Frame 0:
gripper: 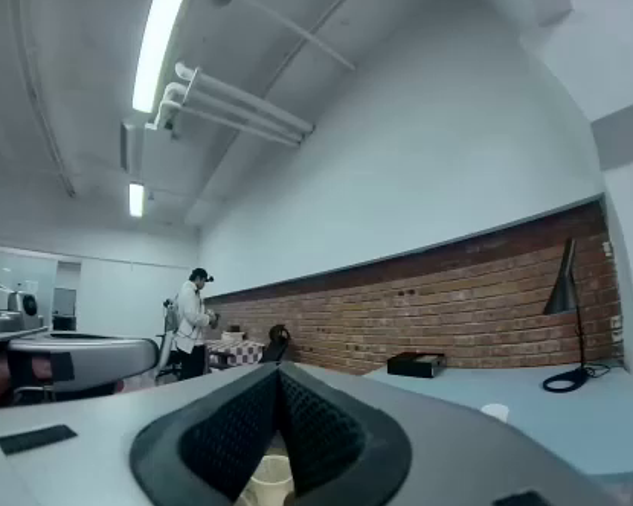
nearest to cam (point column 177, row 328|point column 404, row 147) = point column 404, row 147
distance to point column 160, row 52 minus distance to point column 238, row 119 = -0.91 m
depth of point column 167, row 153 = 2.04 m
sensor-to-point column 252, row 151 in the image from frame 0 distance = 2.76 m
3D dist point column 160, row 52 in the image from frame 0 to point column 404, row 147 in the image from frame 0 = 1.82 m
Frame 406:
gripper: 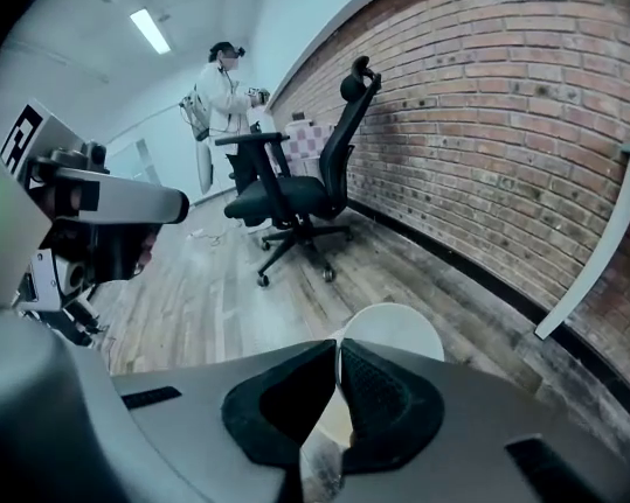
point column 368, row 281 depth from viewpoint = 0.85 m
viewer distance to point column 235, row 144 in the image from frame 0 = 2.57 m
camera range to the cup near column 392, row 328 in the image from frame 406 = 0.11 m
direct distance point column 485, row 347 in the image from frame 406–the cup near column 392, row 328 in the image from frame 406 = 0.71 m
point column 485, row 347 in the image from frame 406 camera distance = 0.42 m
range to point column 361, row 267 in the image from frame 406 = 0.95 m
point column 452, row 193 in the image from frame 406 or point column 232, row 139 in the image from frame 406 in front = point column 232, row 139 in the image from frame 406
